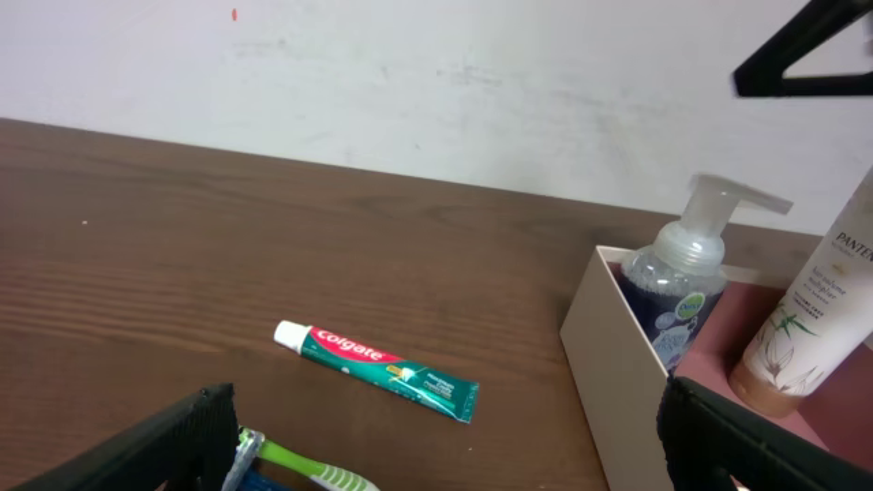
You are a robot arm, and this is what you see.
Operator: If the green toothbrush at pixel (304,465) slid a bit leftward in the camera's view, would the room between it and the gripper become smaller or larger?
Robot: Larger.
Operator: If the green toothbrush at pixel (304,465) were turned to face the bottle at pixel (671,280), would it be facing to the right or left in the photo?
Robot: Right.
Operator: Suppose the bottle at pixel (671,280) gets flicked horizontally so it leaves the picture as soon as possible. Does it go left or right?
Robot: Right.
